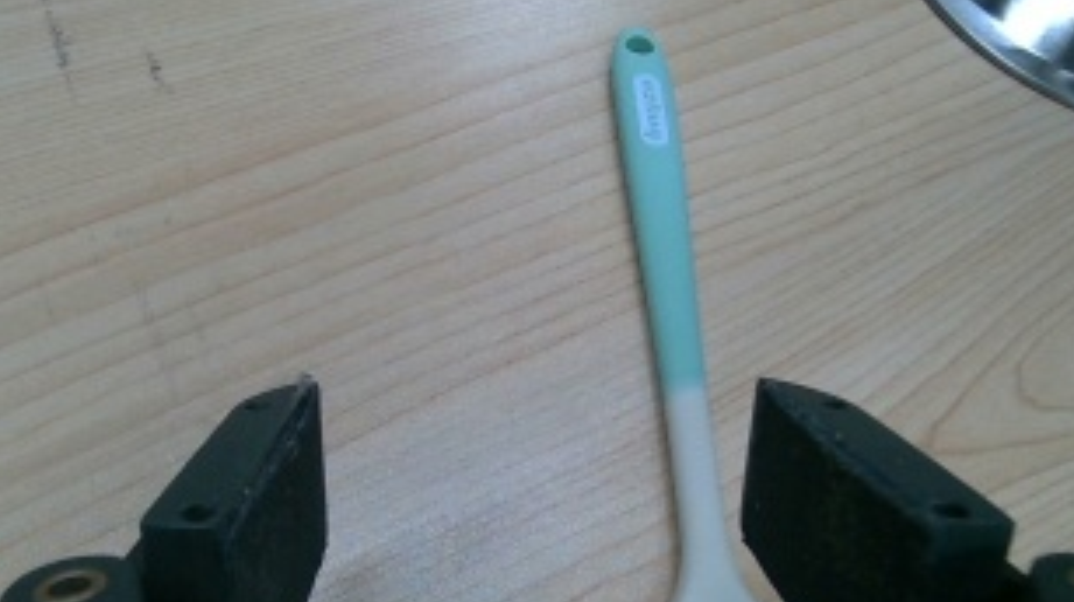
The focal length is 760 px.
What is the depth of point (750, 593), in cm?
14.1
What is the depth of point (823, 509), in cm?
8.3
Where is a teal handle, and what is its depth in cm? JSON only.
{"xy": [641, 68], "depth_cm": 19.2}
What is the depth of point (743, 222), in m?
0.181
